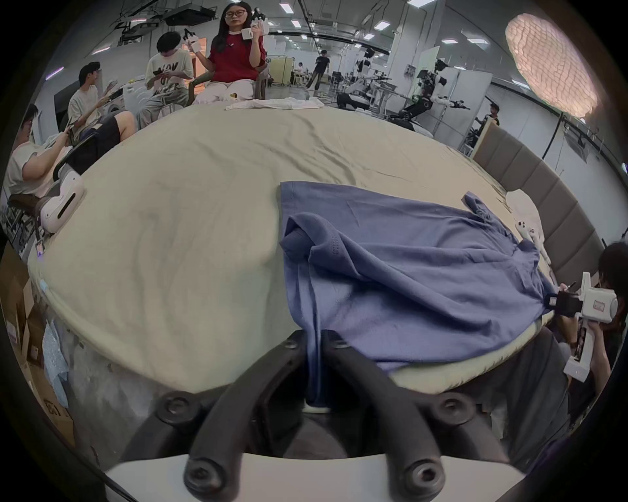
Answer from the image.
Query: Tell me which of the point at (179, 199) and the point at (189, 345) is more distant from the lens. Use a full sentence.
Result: Of the point at (179, 199) and the point at (189, 345), the one farther from the camera is the point at (179, 199).
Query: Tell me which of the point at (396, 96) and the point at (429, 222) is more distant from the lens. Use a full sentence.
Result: Of the point at (396, 96) and the point at (429, 222), the one farther from the camera is the point at (396, 96).
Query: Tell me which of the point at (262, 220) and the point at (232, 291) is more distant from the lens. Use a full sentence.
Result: Of the point at (262, 220) and the point at (232, 291), the one farther from the camera is the point at (262, 220).
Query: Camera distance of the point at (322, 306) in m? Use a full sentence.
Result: The point at (322, 306) appears at a camera distance of 0.142 m.
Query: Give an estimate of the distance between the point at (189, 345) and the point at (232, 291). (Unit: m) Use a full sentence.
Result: The point at (189, 345) and the point at (232, 291) sit about 0.065 m from each other.
